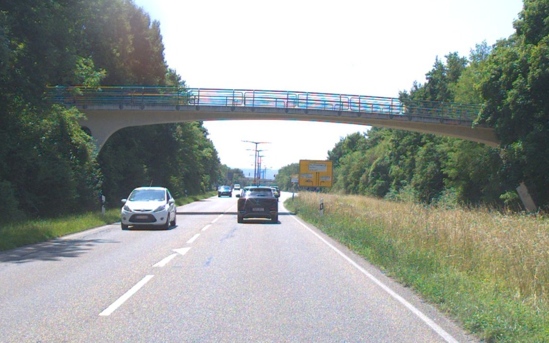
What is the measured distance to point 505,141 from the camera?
45.1 meters

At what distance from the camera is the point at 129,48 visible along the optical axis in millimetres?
53117

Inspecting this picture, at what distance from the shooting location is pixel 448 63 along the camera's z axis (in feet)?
234

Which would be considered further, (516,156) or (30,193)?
(516,156)

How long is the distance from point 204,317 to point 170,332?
934 mm

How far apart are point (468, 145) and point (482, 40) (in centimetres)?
768

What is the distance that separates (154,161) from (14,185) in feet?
137

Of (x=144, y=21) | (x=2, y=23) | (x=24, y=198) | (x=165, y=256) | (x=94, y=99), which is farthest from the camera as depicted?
(x=144, y=21)

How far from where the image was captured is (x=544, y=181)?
47.3 meters

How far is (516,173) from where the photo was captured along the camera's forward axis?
44.8m

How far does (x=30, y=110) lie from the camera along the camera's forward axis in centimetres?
4027

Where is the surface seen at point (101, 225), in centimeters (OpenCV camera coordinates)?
(-651, 193, 2909)

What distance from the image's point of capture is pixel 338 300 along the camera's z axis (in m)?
10.5

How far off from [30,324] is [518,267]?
6959 millimetres

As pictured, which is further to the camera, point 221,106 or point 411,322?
point 221,106

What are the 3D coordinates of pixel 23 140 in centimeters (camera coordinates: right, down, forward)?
(-1063, -125, 3273)

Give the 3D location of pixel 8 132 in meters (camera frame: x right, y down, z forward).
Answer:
(-11.71, -1.65, 33.97)

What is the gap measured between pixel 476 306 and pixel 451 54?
67719 mm

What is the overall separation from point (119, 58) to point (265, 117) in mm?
11166

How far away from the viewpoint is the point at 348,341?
25.7 ft

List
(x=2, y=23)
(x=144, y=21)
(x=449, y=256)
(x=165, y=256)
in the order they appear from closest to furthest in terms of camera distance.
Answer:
1. (x=449, y=256)
2. (x=165, y=256)
3. (x=2, y=23)
4. (x=144, y=21)

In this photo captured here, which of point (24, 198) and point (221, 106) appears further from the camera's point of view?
point (221, 106)

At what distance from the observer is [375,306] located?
994 cm
